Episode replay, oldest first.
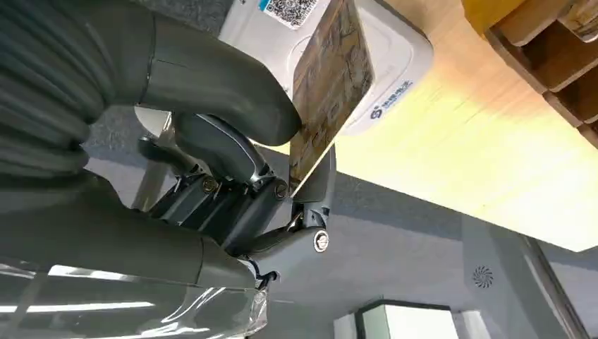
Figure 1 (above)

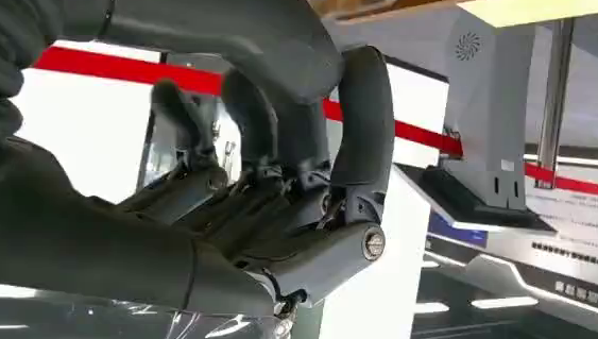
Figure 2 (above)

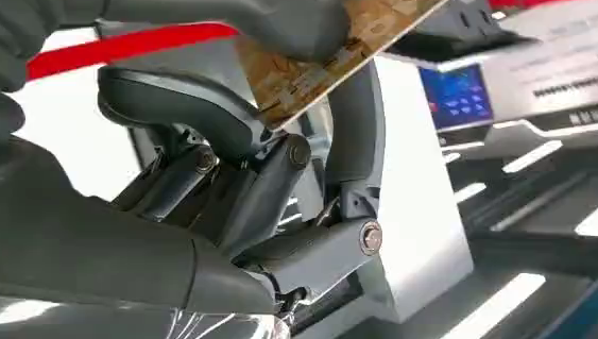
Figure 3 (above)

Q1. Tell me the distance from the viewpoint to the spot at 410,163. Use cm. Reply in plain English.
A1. 380.2cm or so.

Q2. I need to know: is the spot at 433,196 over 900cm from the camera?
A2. No.

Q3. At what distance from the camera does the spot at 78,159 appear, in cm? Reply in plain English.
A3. 286.7cm from the camera.

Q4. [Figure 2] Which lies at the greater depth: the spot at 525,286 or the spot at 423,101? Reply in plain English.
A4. That's the spot at 525,286.

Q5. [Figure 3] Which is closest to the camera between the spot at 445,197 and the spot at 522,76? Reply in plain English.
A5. Pretty sure it's the spot at 445,197.

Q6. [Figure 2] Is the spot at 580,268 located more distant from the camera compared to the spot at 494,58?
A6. Yes.

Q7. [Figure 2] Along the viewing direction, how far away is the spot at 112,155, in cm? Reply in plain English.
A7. Its depth is about 294.1cm.

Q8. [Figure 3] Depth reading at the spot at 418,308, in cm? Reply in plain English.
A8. About 369.1cm from the camera.

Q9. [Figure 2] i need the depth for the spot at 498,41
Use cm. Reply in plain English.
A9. Somewhere near 128.0cm.

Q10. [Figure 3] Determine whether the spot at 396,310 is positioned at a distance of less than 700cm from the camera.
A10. Yes.

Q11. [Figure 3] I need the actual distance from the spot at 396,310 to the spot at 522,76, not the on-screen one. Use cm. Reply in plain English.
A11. 542.1cm

